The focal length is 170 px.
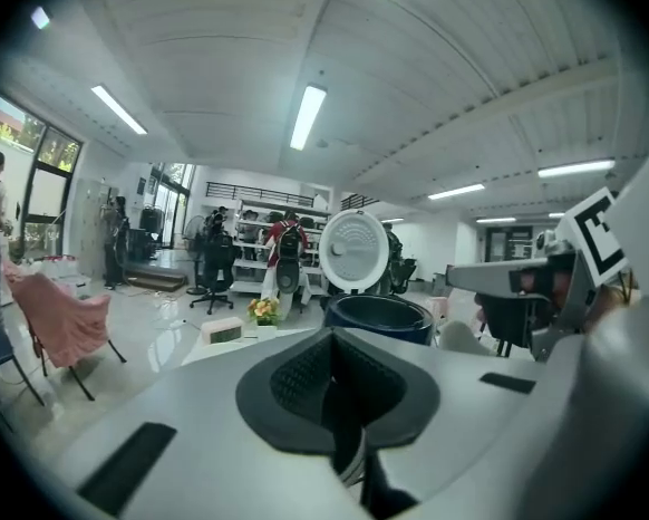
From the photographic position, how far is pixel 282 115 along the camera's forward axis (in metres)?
1.823

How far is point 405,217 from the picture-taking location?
18.310 ft

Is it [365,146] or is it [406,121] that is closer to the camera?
[406,121]

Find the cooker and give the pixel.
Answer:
[380,317]

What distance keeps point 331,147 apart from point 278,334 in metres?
3.035

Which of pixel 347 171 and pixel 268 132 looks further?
pixel 347 171

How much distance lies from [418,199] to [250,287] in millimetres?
5114

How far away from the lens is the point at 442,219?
4682mm

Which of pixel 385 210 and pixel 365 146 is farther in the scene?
pixel 385 210

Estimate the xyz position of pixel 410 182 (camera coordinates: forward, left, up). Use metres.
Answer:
(3.516, -2.083, 1.857)

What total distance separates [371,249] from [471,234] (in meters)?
6.274

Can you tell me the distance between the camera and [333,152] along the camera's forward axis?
2748mm

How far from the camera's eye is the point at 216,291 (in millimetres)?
2275

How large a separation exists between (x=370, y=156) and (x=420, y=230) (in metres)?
3.606

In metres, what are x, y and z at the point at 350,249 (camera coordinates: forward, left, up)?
(0.548, -0.086, 0.035)

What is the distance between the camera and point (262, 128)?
6.989 feet

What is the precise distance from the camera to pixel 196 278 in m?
2.161

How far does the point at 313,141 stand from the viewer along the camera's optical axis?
2458 mm
